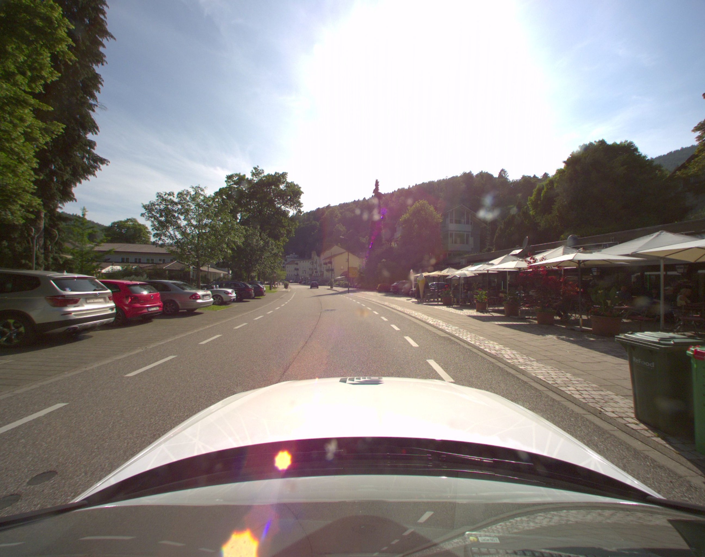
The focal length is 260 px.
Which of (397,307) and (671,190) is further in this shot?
(671,190)

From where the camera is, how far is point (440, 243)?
127 feet

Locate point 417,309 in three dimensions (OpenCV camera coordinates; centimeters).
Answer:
(304, 163, 1345)

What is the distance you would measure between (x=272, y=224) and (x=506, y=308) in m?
37.9

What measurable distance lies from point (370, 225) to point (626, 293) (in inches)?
1789

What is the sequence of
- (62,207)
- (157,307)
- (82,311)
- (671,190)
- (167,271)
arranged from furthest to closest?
(167,271), (671,190), (62,207), (157,307), (82,311)

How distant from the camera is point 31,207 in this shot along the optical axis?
1291 cm

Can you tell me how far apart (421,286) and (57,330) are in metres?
17.6

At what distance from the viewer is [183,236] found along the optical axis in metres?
14.1

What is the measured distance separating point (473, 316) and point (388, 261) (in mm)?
29927

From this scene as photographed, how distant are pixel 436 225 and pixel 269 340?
1624 inches

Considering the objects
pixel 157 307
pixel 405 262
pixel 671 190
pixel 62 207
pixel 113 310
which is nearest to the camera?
pixel 113 310

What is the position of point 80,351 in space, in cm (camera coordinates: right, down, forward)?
(-584, 155, 556)

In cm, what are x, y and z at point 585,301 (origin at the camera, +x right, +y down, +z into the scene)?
(753, 80, 870)

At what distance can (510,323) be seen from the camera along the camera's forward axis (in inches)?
359

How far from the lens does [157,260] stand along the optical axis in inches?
2723

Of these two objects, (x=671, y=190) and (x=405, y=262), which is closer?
(x=671, y=190)

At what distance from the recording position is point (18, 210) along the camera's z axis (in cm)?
1145

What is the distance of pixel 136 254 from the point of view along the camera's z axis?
67.8m

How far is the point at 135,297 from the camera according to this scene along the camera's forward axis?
857cm

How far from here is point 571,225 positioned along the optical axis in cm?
3097

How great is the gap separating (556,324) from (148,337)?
12.4 m

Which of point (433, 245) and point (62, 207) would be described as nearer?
point (62, 207)
